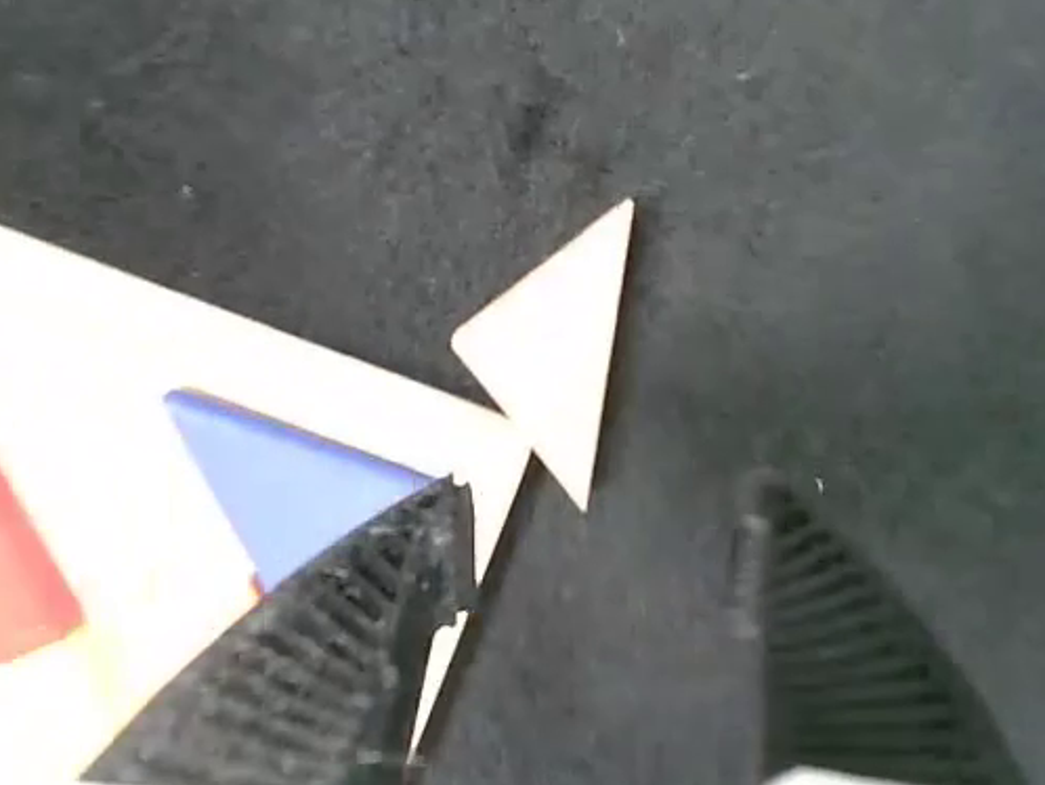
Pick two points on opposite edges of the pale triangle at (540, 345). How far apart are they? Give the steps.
Actual size ≈ 2.6 cm
Endpoints: (454, 332), (612, 356)
Apparent size = √((612 − 454)² + (356 − 332)²) = 160 px
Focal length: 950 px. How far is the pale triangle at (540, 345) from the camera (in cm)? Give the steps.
Distance from the camera = focal length × actual size ÷ apparent size = 950 × 2.6 ÷ 160 = 15.4 cm
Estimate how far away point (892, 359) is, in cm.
15.6
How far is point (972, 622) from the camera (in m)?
0.168
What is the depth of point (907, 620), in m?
0.100
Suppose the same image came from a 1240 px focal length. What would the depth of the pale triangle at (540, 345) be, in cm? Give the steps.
Distance from the camera = focal length × actual size ÷ apparent size = 1240 × 2.6 ÷ 160 = 20.1 cm
